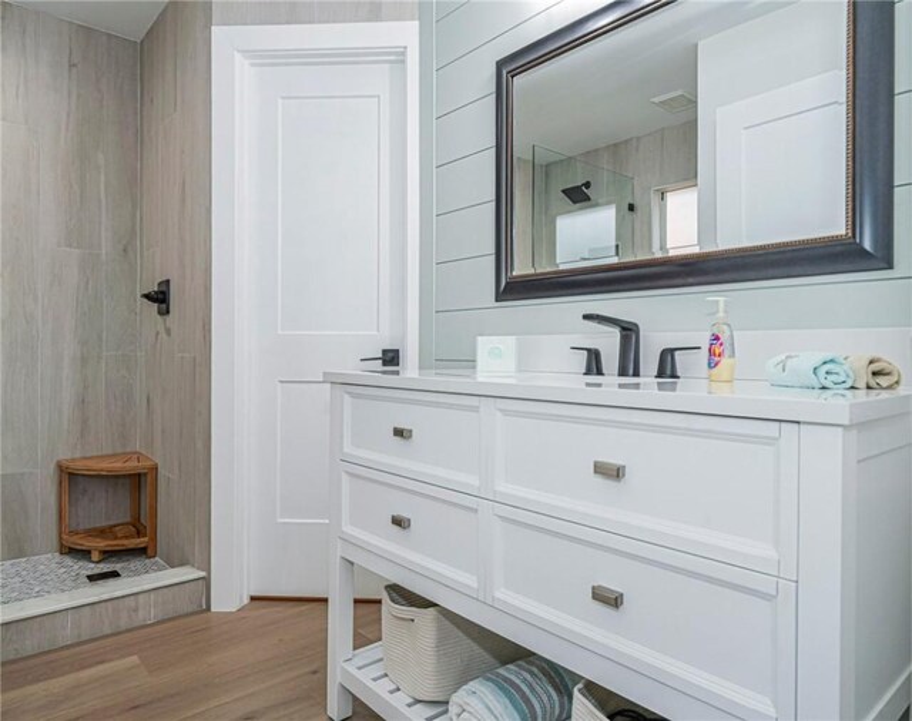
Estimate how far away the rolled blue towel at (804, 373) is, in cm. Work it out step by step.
Endpoints: (765, 368), (853, 373)
Actual span: about 13.7 cm
Span in the image = sqrt((853 - 765)^2 + (373 - 368)^2) = 88 px
Focal length: about 630 px
Depth = focal length * actual span / span in the image = 630 * 13.7 / 88 = 98.1 cm
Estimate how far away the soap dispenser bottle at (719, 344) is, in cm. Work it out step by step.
Endpoints: (723, 297), (720, 383)
Actual span: about 16.3 cm
Span in the image = sqrt((723 - 720)^2 + (383 - 297)^2) = 86 px
Depth = focal length * actual span / span in the image = 630 * 16.3 / 86 = 119.4 cm
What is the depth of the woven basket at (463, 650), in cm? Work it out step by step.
Endpoints: (384, 585), (526, 657)
Actual span: about 37.7 cm
Span in the image = sqrt((526 - 384)^2 + (657 - 585)^2) = 159 px
Depth = focal length * actual span / span in the image = 630 * 37.7 / 159 = 149.4 cm
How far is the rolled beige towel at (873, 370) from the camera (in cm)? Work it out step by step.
Endpoints: (851, 371), (901, 373)
Actual span: about 8.1 cm
Span in the image = sqrt((901 - 851)^2 + (373 - 371)^2) = 50 px
Depth = focal length * actual span / span in the image = 630 * 8.1 / 50 = 102.1 cm
